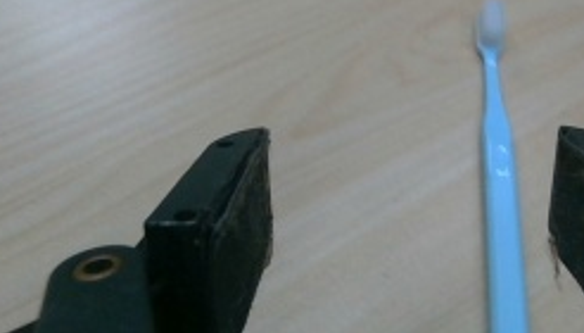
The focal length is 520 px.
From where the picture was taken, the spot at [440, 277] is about 17.9 cm away.
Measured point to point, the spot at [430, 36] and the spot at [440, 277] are 12.5 cm apart.
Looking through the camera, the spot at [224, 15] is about 26.0 cm away.
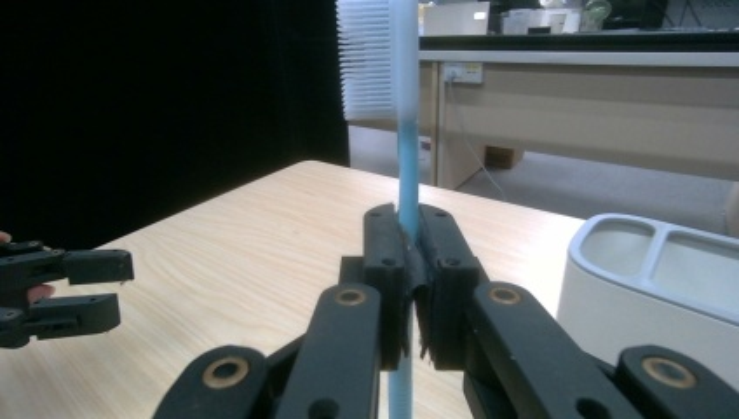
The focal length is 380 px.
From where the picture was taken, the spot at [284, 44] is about 138.3 cm away.
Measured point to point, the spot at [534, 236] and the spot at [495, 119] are 125.1 cm apart.
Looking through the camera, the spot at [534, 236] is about 42.1 cm away.
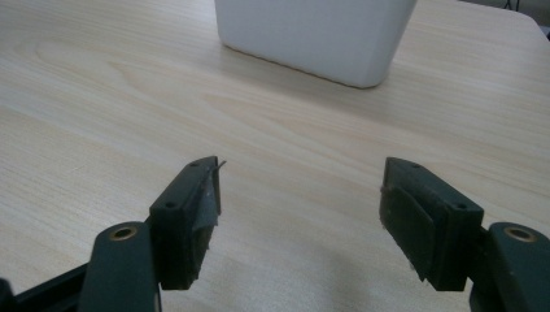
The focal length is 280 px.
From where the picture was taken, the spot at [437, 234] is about 7.0 cm away.
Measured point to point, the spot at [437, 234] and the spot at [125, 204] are 13.1 cm apart.
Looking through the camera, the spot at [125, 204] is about 13.6 cm away.
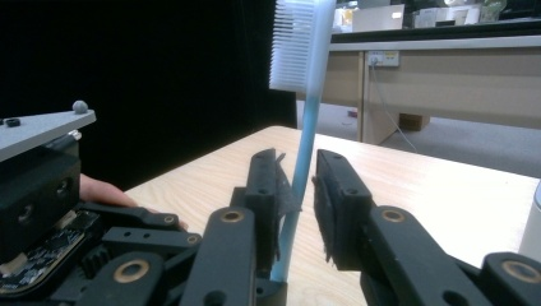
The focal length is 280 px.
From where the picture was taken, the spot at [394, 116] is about 193.2 cm away.
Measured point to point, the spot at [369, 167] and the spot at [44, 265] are 42.3 cm apart.
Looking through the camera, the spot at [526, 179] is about 37.7 cm away.
